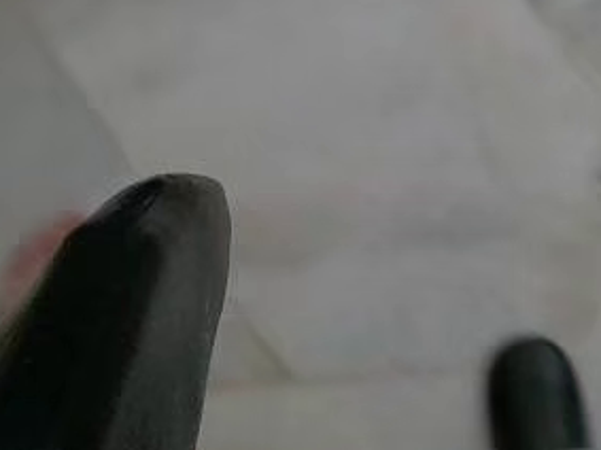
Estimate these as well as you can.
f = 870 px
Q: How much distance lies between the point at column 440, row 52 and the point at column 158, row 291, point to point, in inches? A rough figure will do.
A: About 25 inches apart.
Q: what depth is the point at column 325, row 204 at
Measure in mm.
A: 697 millimeters or so.
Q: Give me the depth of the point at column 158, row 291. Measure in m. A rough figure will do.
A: 0.07 meters or so.
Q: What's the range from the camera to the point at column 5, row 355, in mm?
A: I'd estimate 66 millimeters.
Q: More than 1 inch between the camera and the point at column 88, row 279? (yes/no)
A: Yes.
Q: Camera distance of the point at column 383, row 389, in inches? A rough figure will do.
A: That's 27 inches.
